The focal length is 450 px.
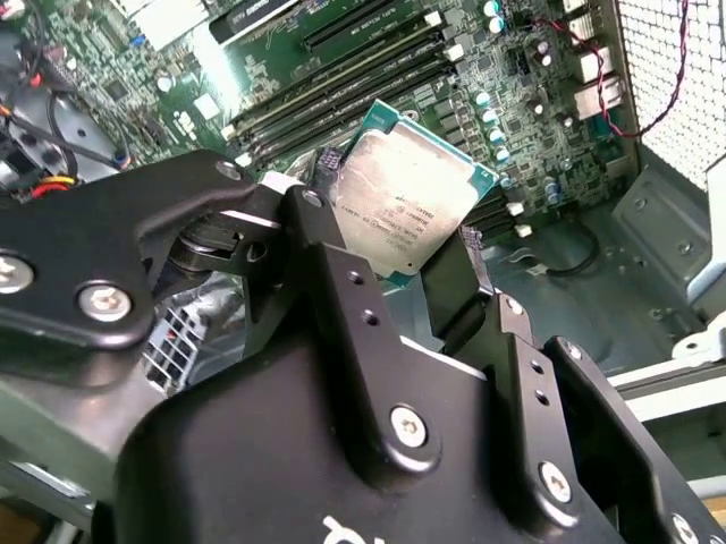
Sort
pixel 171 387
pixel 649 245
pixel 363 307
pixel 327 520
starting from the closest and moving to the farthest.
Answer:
pixel 327 520
pixel 363 307
pixel 649 245
pixel 171 387

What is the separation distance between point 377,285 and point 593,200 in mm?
287

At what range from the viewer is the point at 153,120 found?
0.297 metres

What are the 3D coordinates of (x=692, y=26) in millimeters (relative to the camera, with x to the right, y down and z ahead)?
(123, -90, 165)

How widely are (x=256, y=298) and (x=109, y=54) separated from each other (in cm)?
25.1

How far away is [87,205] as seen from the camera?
74mm

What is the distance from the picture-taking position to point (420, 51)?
26.5cm

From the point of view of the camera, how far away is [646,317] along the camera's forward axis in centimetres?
23.8

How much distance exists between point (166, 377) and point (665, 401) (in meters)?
0.336

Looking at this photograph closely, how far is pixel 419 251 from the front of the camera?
0.507 feet

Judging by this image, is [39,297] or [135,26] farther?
[135,26]

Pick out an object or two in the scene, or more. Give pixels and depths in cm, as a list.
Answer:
- cpu (410, 202): 14.3 cm

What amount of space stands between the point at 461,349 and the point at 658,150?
0.648 feet

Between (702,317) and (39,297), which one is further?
(702,317)

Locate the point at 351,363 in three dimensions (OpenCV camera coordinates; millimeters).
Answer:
(-1, 15, 71)

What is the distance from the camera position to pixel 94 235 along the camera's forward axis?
0.070 metres

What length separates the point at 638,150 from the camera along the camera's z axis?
0.267 meters

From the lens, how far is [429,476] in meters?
0.068
